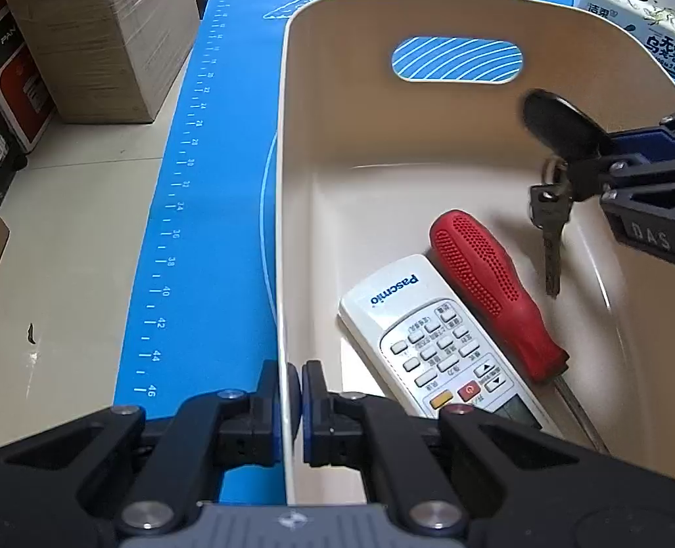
[request] depth from camera for the white Pascmio remote seen at (437, 338)
Answer in cm.
[reply] Roughly 23.4 centimetres
[request] depth from camera for the red-handled screwdriver seen at (491, 286)
Answer in cm.
[reply] Roughly 23.7 centimetres
[request] depth from camera for the tissue pack seen at (641, 17)
Answer in cm.
[reply] Roughly 36.5 centimetres
